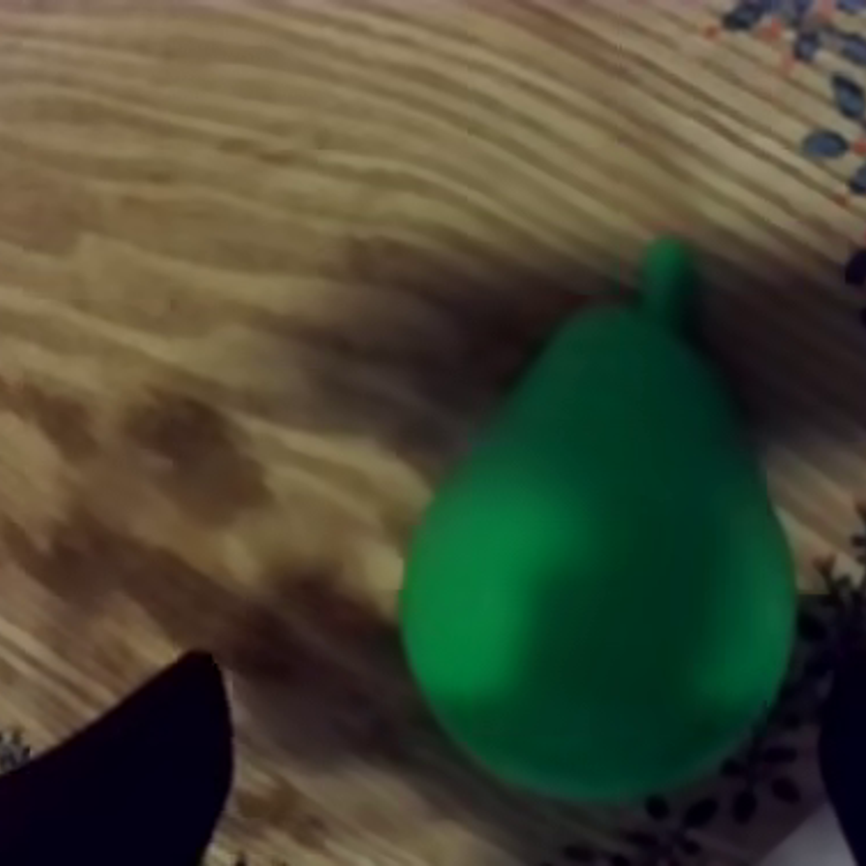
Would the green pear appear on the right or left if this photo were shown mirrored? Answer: Left.
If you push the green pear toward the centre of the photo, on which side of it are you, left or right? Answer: Right.
